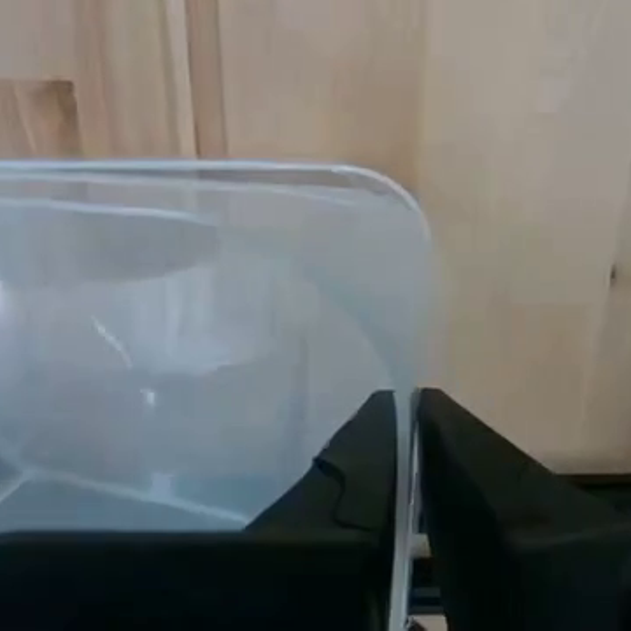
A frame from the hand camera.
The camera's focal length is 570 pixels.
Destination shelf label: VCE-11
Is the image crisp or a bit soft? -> The image is a bit soft, with little fine detail.
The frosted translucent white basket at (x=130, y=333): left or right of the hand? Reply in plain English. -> The frosted translucent white basket at (x=130, y=333) lies to the gripper's left.
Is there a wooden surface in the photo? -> Yes, a light wooden surface is in view.
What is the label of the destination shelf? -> The destination shelf label is VCE-11.
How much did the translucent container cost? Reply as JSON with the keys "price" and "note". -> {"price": null, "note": "The photo can't show what the container cost."}
